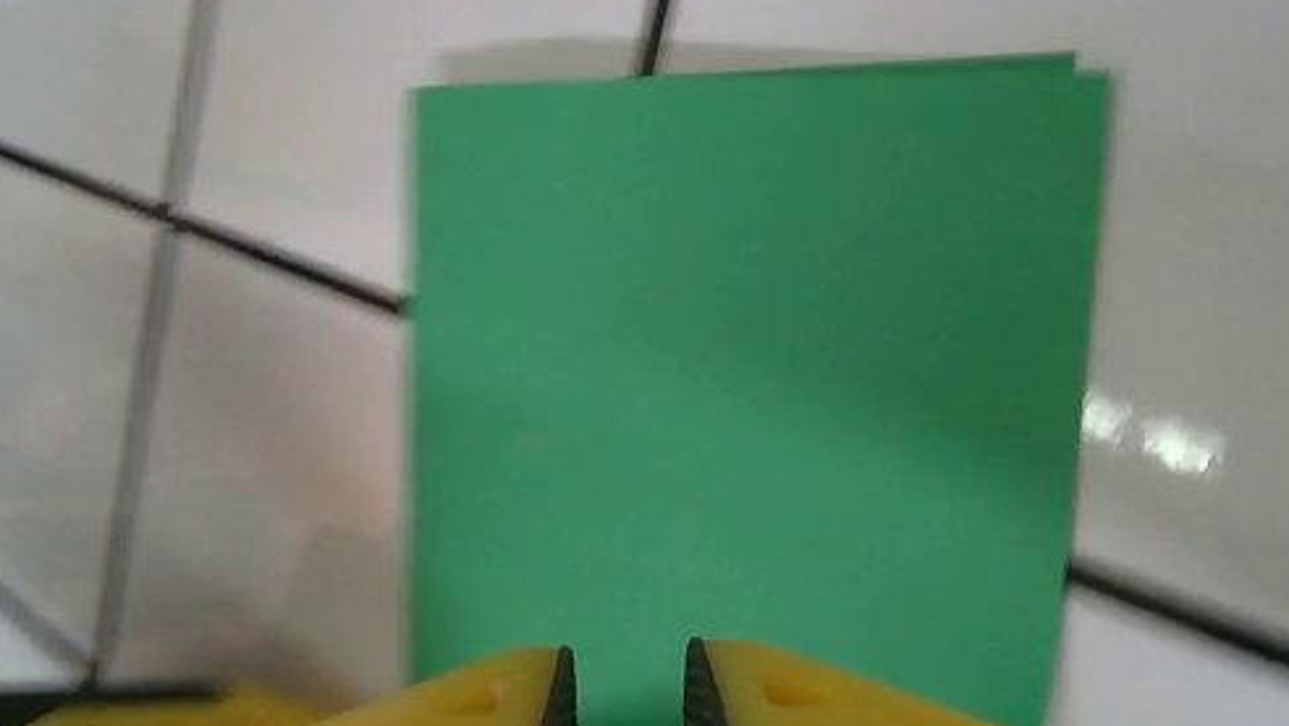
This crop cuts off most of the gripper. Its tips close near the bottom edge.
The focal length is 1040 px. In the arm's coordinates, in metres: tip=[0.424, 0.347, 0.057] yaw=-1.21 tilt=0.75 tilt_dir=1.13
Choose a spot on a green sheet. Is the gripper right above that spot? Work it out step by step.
Green sheet: at (753, 349)
Spot straight below the gripper: (817, 602)
Offset right in the image: about -0.007 m
Offset up in the image: about 0.032 m
Image right, in the arm's axes = (cos(yaw), sin(yaw)) = (cos(-1.21), sin(-1.21)) = (0.353, -0.936)
Image up, in the arm's axes = (-sin(yaw), cos(yaw)) = (0.936, 0.353)
Move = offset right * image right + offset up * image up = -0.007 * (0.353, -0.936) + 0.032 * (0.936, 0.353) = (0.027, 0.018) m
Goal = tip + move = (0.424, 0.347) + (0.027, 0.018) = (0.451, 0.365) m
Length of the move = sqrt(0.027^2 + 0.018^2) = 0.032 m
Lined up (within 0.02 m)? 0.032 >= 0.02, so no
